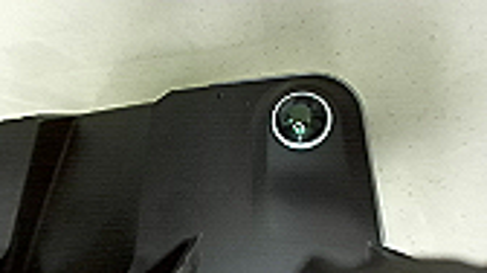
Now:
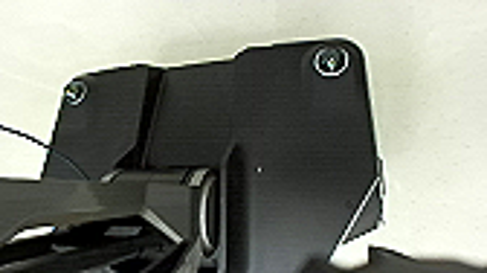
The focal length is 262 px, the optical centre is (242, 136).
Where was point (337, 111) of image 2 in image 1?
[314, 218]
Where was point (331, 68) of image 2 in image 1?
[301, 133]
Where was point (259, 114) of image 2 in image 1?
[178, 217]
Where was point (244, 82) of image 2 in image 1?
[159, 154]
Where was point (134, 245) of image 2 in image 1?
out of view
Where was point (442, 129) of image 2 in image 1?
out of view
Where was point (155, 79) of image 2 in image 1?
[52, 137]
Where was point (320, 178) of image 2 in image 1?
out of view
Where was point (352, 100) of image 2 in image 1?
[341, 195]
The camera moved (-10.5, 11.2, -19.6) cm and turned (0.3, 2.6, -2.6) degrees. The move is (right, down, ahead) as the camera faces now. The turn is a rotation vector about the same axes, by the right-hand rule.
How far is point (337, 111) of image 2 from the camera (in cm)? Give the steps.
Same point in image 1: (314, 218)
Lens distortion: small
With the camera's turn undone = (314, 218) rotated by (-0.3, -2.6, 2.6) degrees = (298, 221)
Parallax in y = 221 - 111 = 110 px
Pixels from centre = 221 - 136 = 85 px
Depth = (focal length * move down - pixels from centre * move ahead) / parallax = (262 * 11.2 - 85 * (-19.6)) / 110 = (2934.4 - (-1666)) / 110 = 4600.4 / 110 = 41.8 cm
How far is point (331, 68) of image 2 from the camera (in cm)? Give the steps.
Same point in image 1: (301, 133)
Lens distortion: small
With the camera's turn undone = (301, 133) rotated by (-0.3, -2.6, 2.6) degrees = (289, 137)
Parallax in y = 137 - 68 = 69 px
Pixels from centre = 137 - 136 = 1 px
Depth = (focal length * move down - pixels from centre * move ahead) / parallax = (262 * 11.2 - 1 * (-19.6)) / 69 = (2934.4 - (-19.6)) / 69 = 2954 / 69 = 42.8 cm
